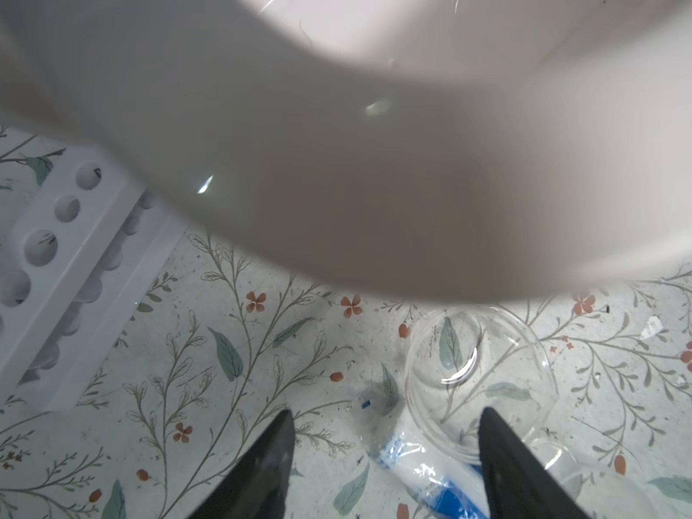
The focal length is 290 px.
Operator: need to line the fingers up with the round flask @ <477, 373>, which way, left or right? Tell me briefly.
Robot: Should be right.
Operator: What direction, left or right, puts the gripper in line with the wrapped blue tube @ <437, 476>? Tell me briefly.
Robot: Right, I think.
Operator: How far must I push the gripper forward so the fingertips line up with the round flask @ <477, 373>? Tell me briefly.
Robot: Approx. 2.8 in.
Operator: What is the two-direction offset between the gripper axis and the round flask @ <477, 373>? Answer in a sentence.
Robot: To center the round flask @ <477, 373> on the tool axis, the gripper moves 2.3 in right and 2.1 in down.
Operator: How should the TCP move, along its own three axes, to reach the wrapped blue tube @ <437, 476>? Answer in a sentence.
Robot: Go 1.1 in right, 2.8 in down and 1.0 in forward.
